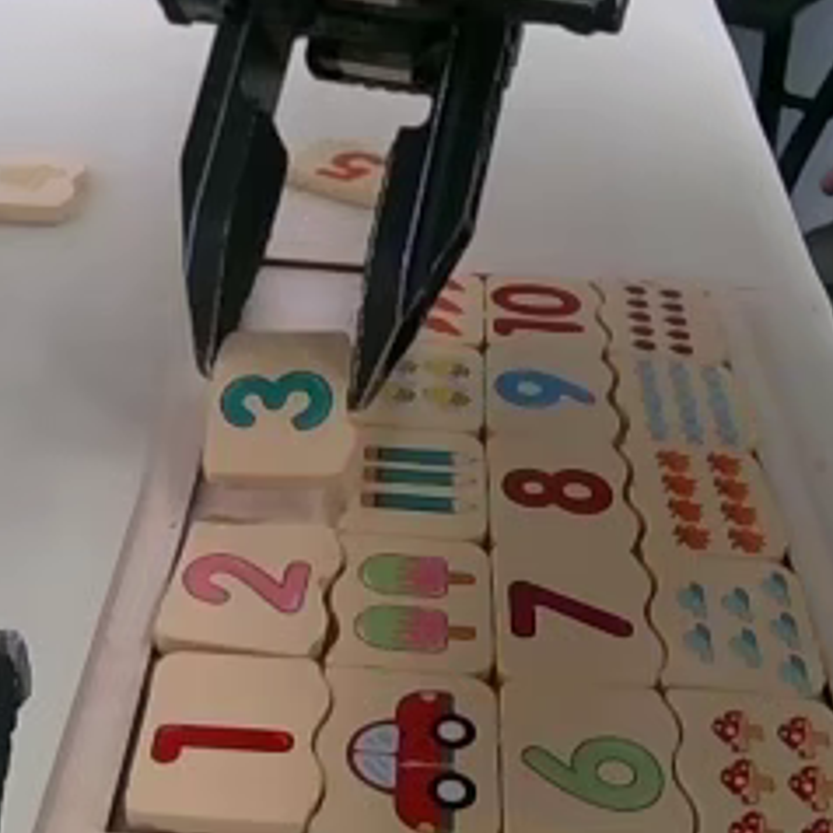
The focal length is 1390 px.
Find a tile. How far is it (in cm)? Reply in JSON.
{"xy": [407, 740], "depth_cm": 21.6}
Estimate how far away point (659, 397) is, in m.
0.30
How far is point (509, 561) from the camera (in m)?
0.25
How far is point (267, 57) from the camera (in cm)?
28.4
